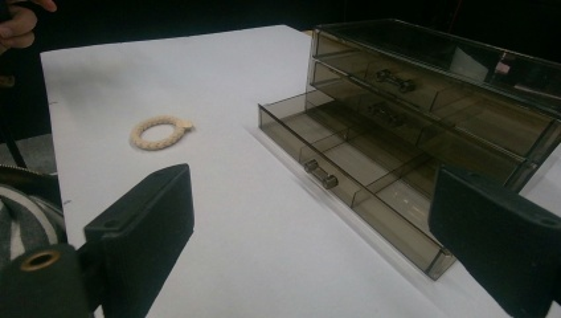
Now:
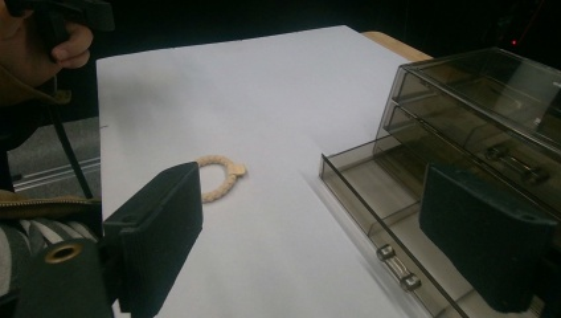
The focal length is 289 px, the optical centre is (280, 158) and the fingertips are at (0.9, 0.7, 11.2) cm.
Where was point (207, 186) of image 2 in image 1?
[157, 136]
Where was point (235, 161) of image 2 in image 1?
[183, 118]
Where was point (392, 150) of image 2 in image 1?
[323, 106]
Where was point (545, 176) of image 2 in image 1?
[414, 85]
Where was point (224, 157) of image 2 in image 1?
[172, 116]
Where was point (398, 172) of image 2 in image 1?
[327, 121]
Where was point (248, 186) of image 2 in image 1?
[195, 137]
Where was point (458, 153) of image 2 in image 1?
[363, 87]
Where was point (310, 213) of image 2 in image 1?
[250, 151]
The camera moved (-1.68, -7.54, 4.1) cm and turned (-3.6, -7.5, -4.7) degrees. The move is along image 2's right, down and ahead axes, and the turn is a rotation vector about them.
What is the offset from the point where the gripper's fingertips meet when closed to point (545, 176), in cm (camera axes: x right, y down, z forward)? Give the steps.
In image 1: (414, 85)
Lens distortion: small
Without the rotation = (414, 85) rotated by (3.6, 7.5, 4.7) degrees = (473, 73)
Disparity in y = 73 - 176 = -103 px
Pixels from centre = 73 - 158 = -85 px
Depth = (focal length · move down - pixels from centre · move ahead) / disparity = (289 · (-7.54) - (-85) · 4.1) / (-103) = (-2179.06 - (-348.5)) / (-103) = -1830.56 / (-103) = 17.8 cm
Right of the camera ≈ 16.6 cm
Down from the camera ≈ 1.1 cm
From the fingertips = (right, down, depth) - fingertips = (16.6, 1.1, 17.8) - (0.9, 0.7, 11.2) = (15.7, 0.4, 6.6) cm
If I closed now, would that point be between the fingertips? no
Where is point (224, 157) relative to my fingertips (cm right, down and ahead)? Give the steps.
In image 1: (172, 116)
Lens distortion: small
Without the rotation = (172, 116) rotated by (3.6, 7.5, 4.7) degrees = (217, 92)
Disparity in y = 92 - 157 = -65 px
Pixels from centre = 92 - 158 = -66 px
Depth = (focal length · move down - pixels from centre · move ahead) / disparity = (289 · (-7.54) - (-66) · 4.1) / (-65) = (-2179.06 - (-270.6)) / (-65) = -1908.46 / (-65) = 29.4 cm
Right of the camera = (x - centre x) · depth / focal length = (224 - 280) · 29.4 / 289 = -5.7 cm
Down from the camera = (y - centre y) · depth / focal length = (157 - 158) · 29.4 / 289 = -0.1 cm
From the fingertips = (right, down, depth) - fingertips = (-5.7, -0.1, 29.4) - (0.9, 0.7, 11.2) = (-6.6, -0.8, 18.2) cm
If I closed now, would that point be between the fingertips? no
